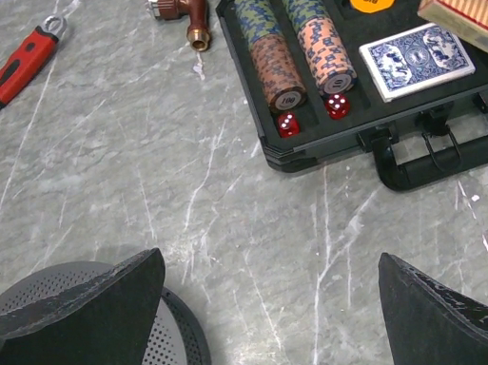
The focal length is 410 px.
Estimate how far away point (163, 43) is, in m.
0.503
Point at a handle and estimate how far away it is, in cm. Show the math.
Pixel: (25, 63)
Endpoints: (16, 50), (39, 70)
Span in pixels = sqrt((39 - 16)**2 + (70 - 50)**2) = 30 px
Actual span ~ 3.7 cm
Distance from the camera = focal length * actual span / span in pixels = 410 * 3.7 / 30 = 50.6 cm
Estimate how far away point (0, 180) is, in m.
0.462
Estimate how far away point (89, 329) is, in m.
0.094
